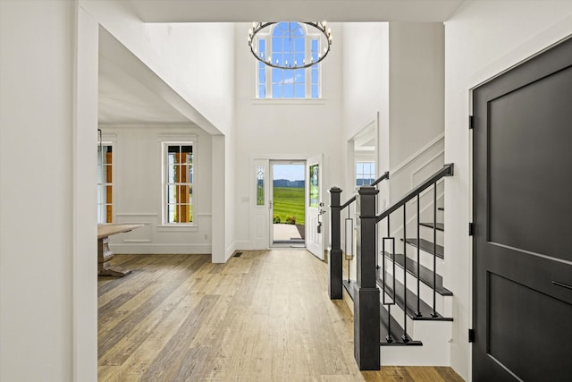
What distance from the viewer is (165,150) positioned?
7.08 metres

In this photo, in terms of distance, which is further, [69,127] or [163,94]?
[163,94]

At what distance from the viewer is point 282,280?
5062mm

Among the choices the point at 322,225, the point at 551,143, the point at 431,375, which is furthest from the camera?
the point at 322,225

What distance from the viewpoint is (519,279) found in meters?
1.88

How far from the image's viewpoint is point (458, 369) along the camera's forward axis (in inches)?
96.5

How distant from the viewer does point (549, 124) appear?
5.57 ft

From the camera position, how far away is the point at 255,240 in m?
7.57

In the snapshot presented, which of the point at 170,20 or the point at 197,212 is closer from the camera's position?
the point at 170,20

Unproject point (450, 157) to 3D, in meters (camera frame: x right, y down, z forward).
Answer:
(1.26, -0.26, 2.67)

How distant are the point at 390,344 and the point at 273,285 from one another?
2.42m

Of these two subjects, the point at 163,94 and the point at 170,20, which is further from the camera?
the point at 163,94

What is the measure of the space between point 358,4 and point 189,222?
18.8 feet

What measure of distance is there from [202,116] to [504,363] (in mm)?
4119

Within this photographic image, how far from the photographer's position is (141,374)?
246cm

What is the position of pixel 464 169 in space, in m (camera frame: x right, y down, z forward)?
(1.25, -0.15, 2.44)

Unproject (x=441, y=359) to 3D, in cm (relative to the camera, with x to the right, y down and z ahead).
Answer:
(115, 124, 257)

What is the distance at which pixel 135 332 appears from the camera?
3207 mm

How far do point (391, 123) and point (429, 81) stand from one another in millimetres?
689

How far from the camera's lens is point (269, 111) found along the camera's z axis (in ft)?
25.0

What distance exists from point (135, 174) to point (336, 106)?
4.44 meters

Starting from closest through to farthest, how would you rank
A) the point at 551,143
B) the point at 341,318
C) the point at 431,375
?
the point at 551,143, the point at 431,375, the point at 341,318

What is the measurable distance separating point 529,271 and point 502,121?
867mm
